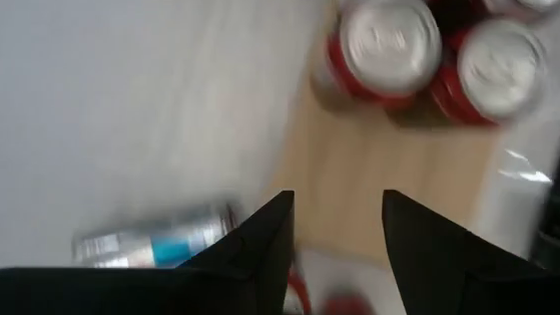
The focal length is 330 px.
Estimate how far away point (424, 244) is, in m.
0.075
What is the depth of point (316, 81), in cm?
29.1
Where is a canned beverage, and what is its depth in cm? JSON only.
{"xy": [378, 66], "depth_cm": 16.9}
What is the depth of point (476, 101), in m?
0.175
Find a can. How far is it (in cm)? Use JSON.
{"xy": [485, 89], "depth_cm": 17.6}
